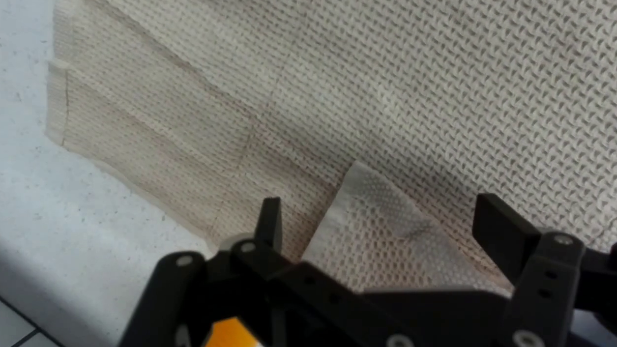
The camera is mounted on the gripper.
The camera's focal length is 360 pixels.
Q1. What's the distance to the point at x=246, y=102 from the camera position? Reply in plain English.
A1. The distance from the camera to the point at x=246, y=102 is 21.1 centimeters.

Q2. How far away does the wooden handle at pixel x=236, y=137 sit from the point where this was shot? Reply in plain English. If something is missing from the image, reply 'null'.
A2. null

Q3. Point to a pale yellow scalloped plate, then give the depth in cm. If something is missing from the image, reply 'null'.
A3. null

